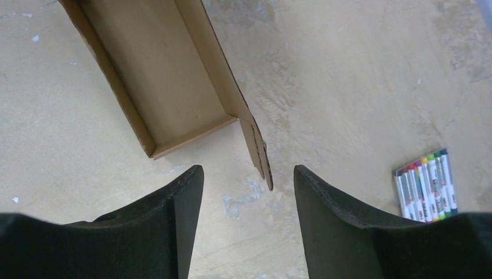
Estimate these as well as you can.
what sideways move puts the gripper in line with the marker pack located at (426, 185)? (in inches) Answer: Right 10.4 inches
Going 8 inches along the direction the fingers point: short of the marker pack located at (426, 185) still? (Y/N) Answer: N
